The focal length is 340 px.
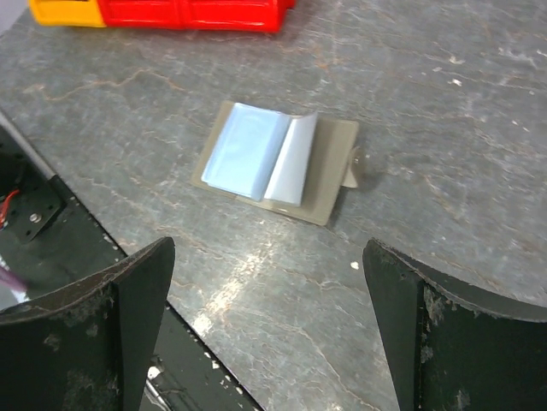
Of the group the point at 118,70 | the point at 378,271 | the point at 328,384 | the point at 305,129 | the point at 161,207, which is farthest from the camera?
the point at 118,70

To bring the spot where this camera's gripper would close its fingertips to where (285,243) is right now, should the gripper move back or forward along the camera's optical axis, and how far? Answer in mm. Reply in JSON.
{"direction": "forward", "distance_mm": 177}

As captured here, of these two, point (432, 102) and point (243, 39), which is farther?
point (243, 39)

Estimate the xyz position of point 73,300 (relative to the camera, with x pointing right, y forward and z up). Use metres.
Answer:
(-0.050, 0.083, -0.023)

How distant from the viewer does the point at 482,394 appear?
0.071 m

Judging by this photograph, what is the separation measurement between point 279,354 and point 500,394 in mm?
257

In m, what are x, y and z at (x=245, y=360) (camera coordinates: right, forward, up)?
(-0.024, 0.308, -0.142)

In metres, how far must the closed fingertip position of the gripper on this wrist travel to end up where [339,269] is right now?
0.175

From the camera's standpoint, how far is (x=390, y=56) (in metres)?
0.347

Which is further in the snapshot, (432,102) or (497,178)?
(432,102)

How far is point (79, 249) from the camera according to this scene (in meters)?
0.383

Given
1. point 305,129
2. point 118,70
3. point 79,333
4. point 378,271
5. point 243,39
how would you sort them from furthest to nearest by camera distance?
point 118,70 → point 243,39 → point 305,129 → point 378,271 → point 79,333

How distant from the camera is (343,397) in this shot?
0.920ft

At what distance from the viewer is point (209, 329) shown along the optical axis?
0.324m

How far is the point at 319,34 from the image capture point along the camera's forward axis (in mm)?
376

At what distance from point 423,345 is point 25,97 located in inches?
23.07

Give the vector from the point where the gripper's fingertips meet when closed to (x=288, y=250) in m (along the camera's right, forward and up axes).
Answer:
(0.018, 0.174, -0.024)

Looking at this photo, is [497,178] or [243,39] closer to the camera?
[497,178]

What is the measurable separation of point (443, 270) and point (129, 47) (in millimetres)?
462

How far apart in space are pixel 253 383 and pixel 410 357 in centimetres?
23.7

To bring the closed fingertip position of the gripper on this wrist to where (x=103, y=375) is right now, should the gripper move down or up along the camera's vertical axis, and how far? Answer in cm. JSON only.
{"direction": "down", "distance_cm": 2.7}

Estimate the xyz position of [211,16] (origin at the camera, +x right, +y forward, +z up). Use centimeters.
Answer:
(-6.8, 37.5, 21.4)

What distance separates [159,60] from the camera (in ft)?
1.402

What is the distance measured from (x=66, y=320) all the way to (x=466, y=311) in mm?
87

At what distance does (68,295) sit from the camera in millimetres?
87

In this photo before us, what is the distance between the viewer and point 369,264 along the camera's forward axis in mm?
142

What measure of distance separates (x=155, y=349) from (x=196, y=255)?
100 millimetres
